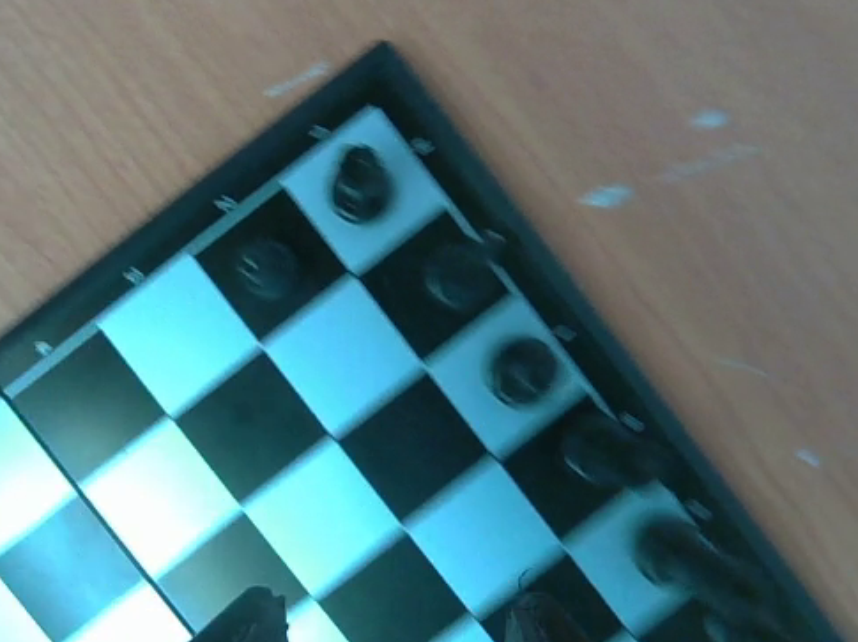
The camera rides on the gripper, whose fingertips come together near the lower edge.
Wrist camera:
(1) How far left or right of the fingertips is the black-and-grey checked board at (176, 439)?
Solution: 62 millimeters to the left
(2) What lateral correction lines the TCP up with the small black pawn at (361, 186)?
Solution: 11 millimeters to the left
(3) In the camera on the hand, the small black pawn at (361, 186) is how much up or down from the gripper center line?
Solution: 43 millimeters up
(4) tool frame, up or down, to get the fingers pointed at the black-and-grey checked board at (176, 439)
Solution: down
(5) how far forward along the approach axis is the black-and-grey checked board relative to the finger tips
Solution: 89 millimeters
